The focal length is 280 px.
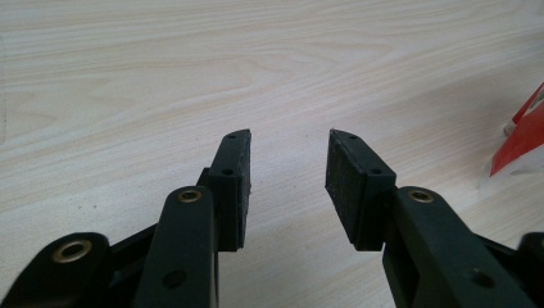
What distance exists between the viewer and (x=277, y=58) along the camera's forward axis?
0.661 ft

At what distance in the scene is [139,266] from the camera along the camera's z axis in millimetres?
65

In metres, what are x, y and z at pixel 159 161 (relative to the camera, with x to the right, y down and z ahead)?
(-0.060, 0.004, 0.149)

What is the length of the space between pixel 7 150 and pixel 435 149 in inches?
9.55

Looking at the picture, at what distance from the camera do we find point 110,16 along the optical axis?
0.200 meters

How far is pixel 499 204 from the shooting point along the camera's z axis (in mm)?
164

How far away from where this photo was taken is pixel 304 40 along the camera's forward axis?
21.6 cm

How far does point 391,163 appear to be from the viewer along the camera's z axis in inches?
6.63

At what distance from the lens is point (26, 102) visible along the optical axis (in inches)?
6.12

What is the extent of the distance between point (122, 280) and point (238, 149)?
5.1 cm

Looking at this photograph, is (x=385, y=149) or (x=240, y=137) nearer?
(x=240, y=137)

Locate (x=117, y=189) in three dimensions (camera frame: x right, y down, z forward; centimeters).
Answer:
(-7.7, 1.7, 13.8)

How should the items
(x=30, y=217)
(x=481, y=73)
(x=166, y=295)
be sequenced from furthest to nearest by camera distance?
(x=481, y=73) → (x=30, y=217) → (x=166, y=295)

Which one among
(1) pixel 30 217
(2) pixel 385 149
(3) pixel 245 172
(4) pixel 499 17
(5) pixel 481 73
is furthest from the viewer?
(4) pixel 499 17

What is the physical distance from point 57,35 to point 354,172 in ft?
0.698

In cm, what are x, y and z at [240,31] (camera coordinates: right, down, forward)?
(-2.4, -9.3, 21.1)

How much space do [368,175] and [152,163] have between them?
11.4 cm

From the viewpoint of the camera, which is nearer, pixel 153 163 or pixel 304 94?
pixel 153 163

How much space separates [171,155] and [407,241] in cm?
12.3

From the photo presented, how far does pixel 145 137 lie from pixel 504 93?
265 mm

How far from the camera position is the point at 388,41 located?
23.1 cm

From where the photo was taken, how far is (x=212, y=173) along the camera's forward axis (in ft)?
0.263

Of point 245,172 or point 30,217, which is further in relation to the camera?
point 30,217
